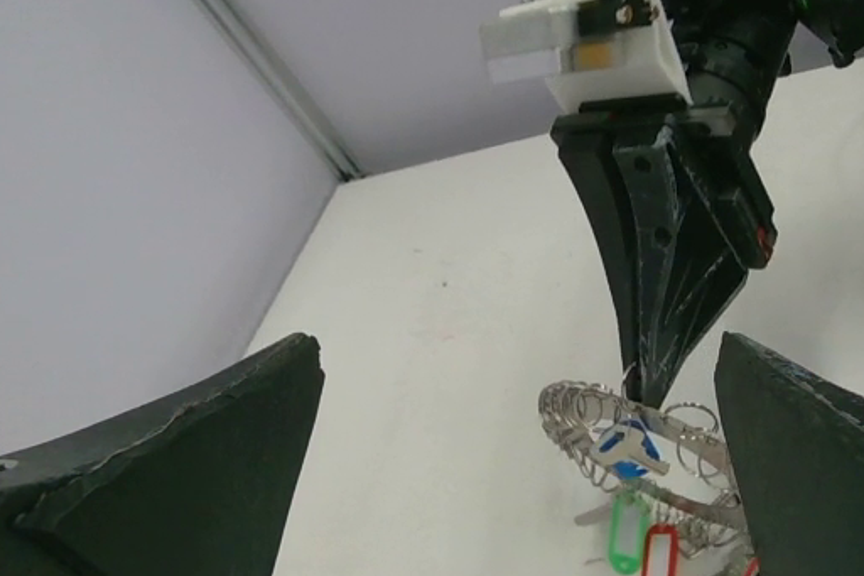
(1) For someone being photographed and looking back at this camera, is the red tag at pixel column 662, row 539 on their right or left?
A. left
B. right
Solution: A. left
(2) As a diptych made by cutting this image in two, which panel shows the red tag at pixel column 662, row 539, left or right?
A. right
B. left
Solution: A. right
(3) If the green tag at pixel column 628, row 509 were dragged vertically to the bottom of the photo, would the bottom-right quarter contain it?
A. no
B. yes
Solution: B. yes
